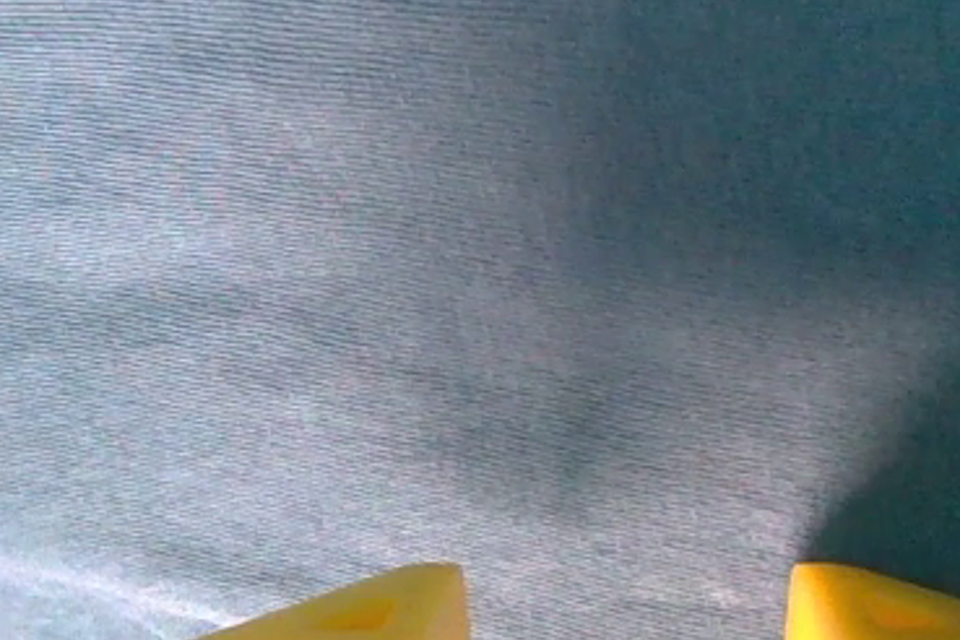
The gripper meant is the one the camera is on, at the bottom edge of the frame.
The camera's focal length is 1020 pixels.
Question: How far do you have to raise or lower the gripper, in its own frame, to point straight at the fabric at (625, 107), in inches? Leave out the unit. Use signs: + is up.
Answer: 1.8

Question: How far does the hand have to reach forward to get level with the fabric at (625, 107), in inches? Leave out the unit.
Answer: 0.4

